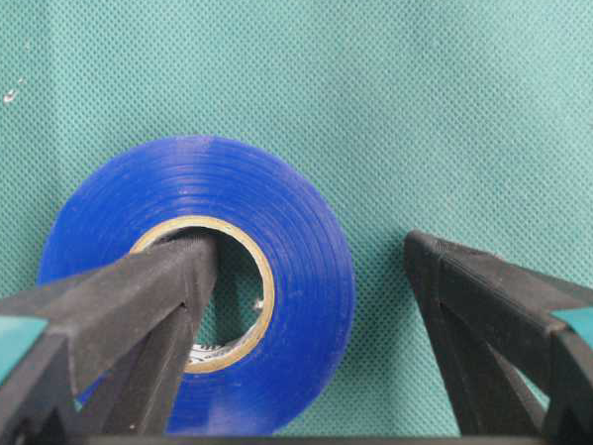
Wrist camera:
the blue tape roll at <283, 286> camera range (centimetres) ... 14.8
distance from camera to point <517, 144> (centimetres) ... 16.5
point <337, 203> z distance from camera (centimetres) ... 16.5
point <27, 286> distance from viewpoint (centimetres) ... 16.5
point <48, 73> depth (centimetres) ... 16.5
